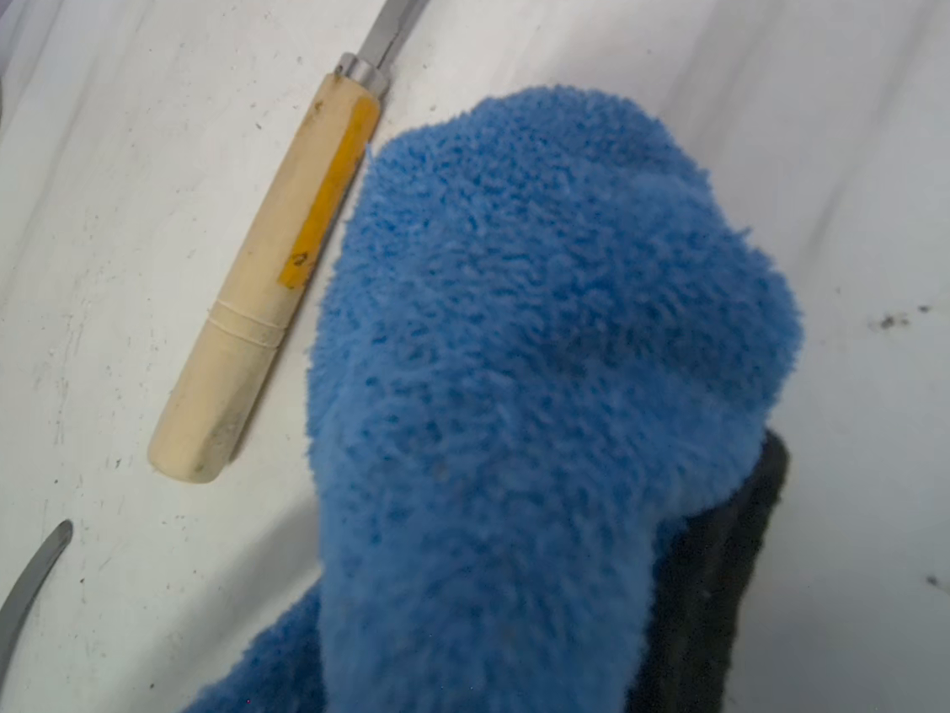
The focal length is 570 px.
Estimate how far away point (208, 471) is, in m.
0.175
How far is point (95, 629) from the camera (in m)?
0.200
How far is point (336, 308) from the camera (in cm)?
8.7
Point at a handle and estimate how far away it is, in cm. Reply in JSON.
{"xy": [232, 357], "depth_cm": 17.5}
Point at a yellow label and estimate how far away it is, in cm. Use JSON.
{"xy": [366, 111], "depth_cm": 18.5}
